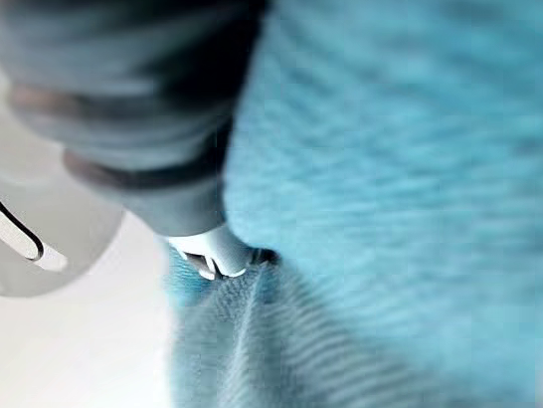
Query: Calculate the distance from pixel (108, 165) to pixel (264, 343). (in cm) No need to be exact.
Result: 6 cm
Query: Calculate the distance from pixel (83, 92) to pixel (270, 127). (in cm) No need to be exact.
Result: 4 cm
Query: Calculate the distance from pixel (477, 76) to pixel (371, 356). (in cm) No need to be exact.
Result: 5 cm
Query: Quick one: pixel (108, 165) nearer the lens than pixel (279, 15)?
Result: no
Query: How far from the camera would you say pixel (477, 76) is, in cm? No need to be exact.
Result: 4 cm
Query: Where along the depth axis is pixel (83, 92), counting from the camera, in cm? No need to be exact.
Result: 6 cm
